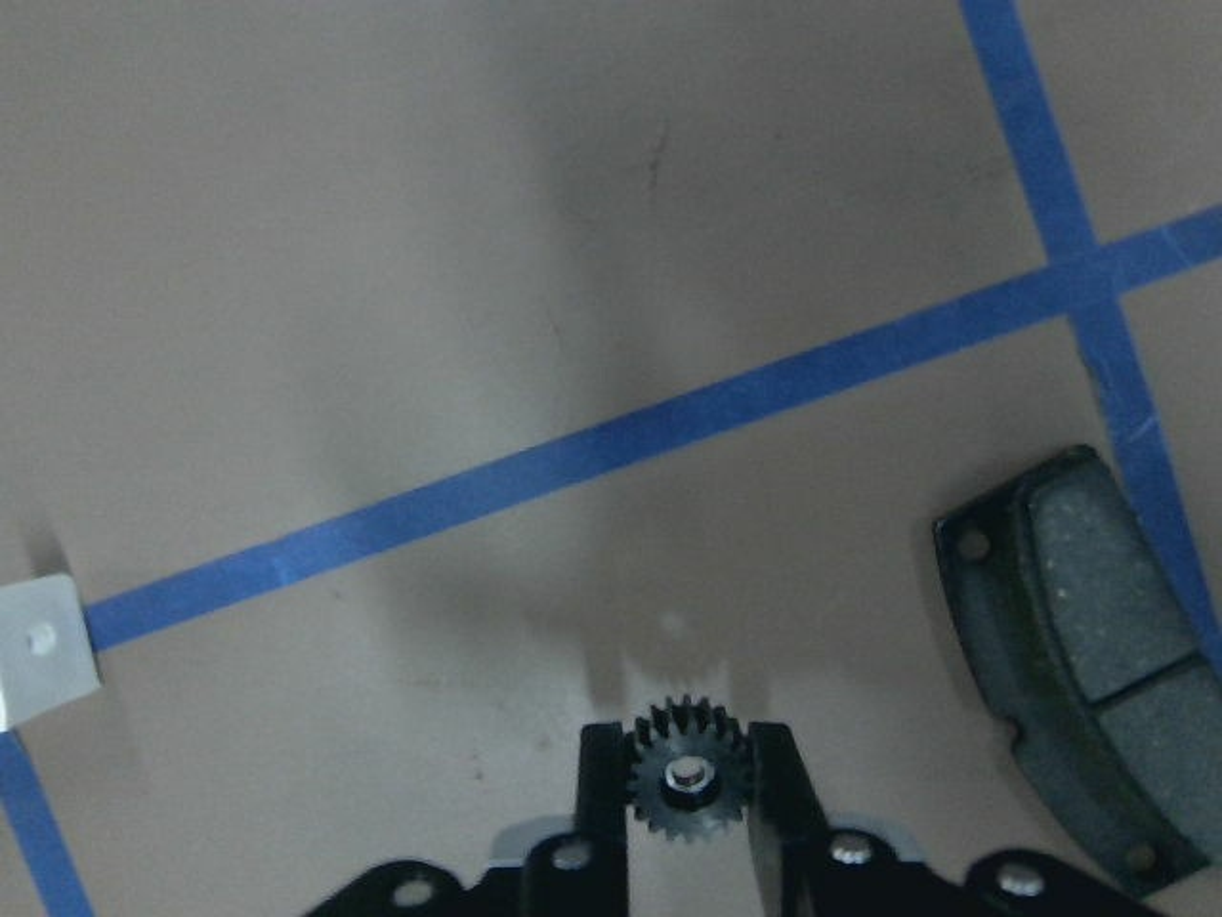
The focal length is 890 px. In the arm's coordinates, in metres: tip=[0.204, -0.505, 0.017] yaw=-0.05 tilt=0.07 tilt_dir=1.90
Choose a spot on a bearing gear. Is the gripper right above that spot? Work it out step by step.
Bearing gear: pixel (690, 774)
Where the gripper would land: (684, 779)
Gap right in the picture ~ 0.001 m
Gap up in the picture ~ 0.004 m
Picture right, in the arm's axes = (cos(yaw), sin(yaw)) = (cos(-0.05), sin(-0.05)) = (0.999, -0.050)
Picture up, in the arm's axes = (-sin(yaw), cos(yaw)) = (0.050, 0.999)
Move = gap right * picture right + gap up * picture up = 0.001 * (0.999, -0.050) + 0.004 * (0.050, 0.999) = (0.001, 0.004) m
New position = tip + move = (0.204, -0.505) + (0.001, 0.004) = (0.205, -0.501) m
Length of the move = sqrt(0.001**2 + 0.004**2) = 0.004 m
Lined up (within 0.02 m)? 0.004 < 0.02, so yes
